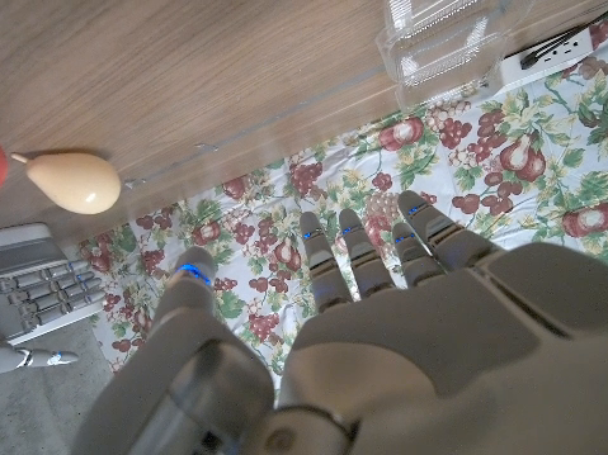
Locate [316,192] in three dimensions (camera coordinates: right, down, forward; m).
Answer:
(0.034, -0.081, 0.712)

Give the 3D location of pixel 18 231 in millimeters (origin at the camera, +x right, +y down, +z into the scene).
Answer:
(-553, 9, 570)

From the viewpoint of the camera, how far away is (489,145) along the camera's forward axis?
60.0cm

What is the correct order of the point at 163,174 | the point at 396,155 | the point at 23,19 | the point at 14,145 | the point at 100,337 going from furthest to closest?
the point at 100,337, the point at 396,155, the point at 163,174, the point at 14,145, the point at 23,19

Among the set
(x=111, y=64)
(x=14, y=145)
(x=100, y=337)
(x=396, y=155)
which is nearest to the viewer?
(x=111, y=64)

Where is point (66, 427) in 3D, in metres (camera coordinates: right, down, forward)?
(-0.697, 0.545, 0.833)

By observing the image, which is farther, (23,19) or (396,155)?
(396,155)

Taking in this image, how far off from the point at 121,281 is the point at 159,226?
243 mm

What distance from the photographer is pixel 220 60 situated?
277 millimetres

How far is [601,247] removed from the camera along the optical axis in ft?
1.847

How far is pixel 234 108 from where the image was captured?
1.247 feet

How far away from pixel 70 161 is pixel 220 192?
46.6 cm

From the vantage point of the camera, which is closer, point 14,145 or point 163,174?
point 14,145

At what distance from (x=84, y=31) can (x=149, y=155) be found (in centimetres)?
25.7

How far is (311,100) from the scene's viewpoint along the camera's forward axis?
0.433 m

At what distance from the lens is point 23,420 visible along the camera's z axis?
77.6cm

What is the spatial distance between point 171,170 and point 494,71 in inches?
25.08

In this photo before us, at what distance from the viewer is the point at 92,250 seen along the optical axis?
3.245 ft

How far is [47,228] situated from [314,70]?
0.651 metres

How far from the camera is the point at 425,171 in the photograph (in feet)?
2.113

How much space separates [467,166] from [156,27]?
2.026 ft

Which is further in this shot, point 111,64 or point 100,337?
point 100,337

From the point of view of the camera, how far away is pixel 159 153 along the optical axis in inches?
17.70
